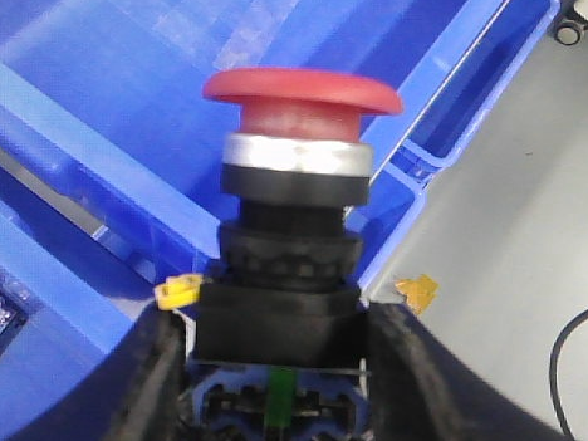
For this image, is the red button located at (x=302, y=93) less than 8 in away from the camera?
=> Yes
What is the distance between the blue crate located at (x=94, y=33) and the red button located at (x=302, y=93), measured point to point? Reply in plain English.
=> Around 15.9 in.
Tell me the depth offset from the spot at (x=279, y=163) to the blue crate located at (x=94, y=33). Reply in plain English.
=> Around 13.8 in deeper.
